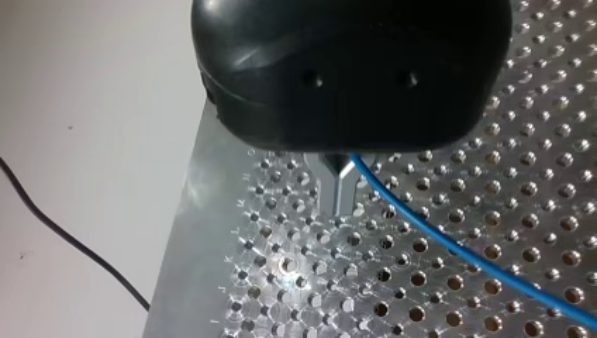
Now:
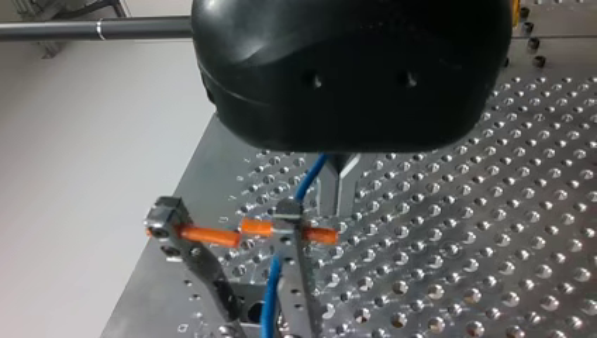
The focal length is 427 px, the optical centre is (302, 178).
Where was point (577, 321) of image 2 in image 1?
[579, 62]
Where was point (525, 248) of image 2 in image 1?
[542, 9]
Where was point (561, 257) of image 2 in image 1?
[573, 13]
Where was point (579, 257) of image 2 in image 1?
[588, 11]
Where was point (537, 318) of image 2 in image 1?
[544, 63]
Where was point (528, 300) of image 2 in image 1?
[539, 50]
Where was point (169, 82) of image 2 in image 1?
out of view
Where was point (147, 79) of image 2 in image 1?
out of view
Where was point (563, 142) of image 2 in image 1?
out of view
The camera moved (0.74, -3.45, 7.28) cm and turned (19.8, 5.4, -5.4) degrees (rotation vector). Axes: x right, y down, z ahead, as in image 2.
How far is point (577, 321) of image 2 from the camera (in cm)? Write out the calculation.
Match in image 1: (579, 62)
Lens distortion: small
Corrected for the turn = (579, 62) rotated by (-19.8, -5.4, 5.4) degrees = (522, 237)
Disparity in y = 237 − 321 = -84 px
Pixels from centre = 237 − 178 = 59 px
Depth = (focal length × move down − pixels from centre × move ahead) ÷ disparity = (427 × (-3.45) − 59 × 7.28) ÷ (-84) = (-1473.15 − 429.52) ÷ (-84) = -1902.67 ÷ (-84) = 22.7 cm
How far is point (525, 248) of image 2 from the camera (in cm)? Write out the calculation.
Match in image 1: (542, 9)
Lens distortion: small
Corrected for the turn = (542, 9) rotated by (-19.8, -5.4, 5.4) degrees = (485, 187)
Disparity in y = 187 − 248 = -61 px
Pixels from centre = 187 − 178 = 9 px
Depth = (focal length × move down − pixels from centre × move ahead) ÷ disparity = (427 × (-3.45) − 9 × 7.28) ÷ (-61) = (-1473.15 − 65.52) ÷ (-61) = -1538.67 ÷ (-61) = 25.2 cm
